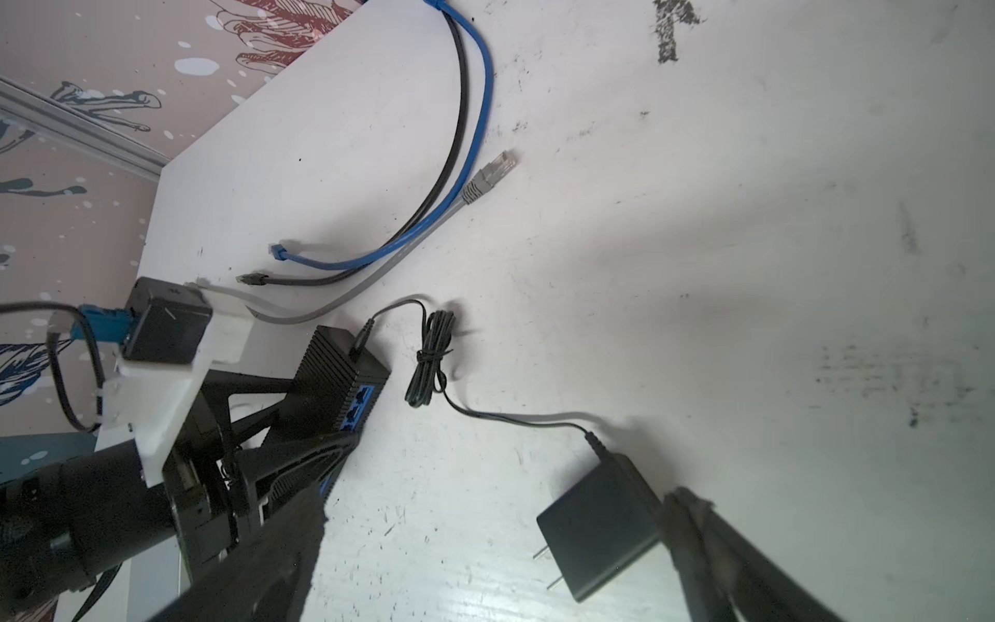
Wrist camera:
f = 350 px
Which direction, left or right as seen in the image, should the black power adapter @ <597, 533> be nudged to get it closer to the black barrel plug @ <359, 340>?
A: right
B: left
B
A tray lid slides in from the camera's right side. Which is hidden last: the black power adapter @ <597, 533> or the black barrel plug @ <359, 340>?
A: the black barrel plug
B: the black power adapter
A
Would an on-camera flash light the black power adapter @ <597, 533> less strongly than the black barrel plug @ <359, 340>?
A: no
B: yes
A
